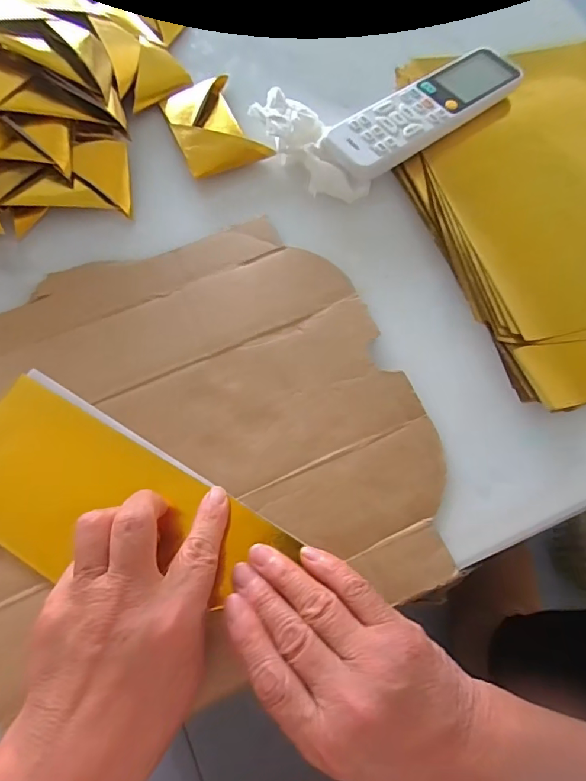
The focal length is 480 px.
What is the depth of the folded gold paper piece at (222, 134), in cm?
38.8
